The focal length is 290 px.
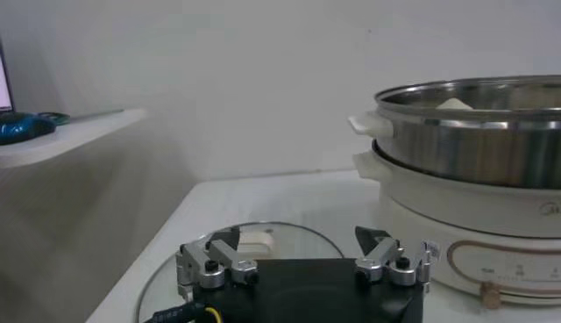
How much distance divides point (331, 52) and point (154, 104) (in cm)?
43.8

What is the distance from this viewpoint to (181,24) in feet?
2.085

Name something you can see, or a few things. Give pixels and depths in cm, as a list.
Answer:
- cover (289, 241): 46.9 cm

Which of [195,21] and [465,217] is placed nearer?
[465,217]

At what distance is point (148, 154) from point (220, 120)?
0.212 metres

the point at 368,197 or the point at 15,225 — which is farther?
the point at 15,225

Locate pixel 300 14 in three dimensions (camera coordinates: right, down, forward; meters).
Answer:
(0.037, -0.326, 0.625)

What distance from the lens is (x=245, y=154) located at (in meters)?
0.737

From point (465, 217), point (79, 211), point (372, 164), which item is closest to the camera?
point (465, 217)

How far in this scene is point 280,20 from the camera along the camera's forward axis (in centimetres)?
63.0

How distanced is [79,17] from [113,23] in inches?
2.98

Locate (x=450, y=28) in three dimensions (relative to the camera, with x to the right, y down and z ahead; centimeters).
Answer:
(36.8, -29.8, 62.8)

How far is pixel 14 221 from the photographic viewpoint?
813mm

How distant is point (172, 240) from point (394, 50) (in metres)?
0.612

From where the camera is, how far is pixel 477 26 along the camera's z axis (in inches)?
24.63

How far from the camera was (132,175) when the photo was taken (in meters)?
0.762

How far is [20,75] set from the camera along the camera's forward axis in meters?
0.676

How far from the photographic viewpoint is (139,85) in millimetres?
683
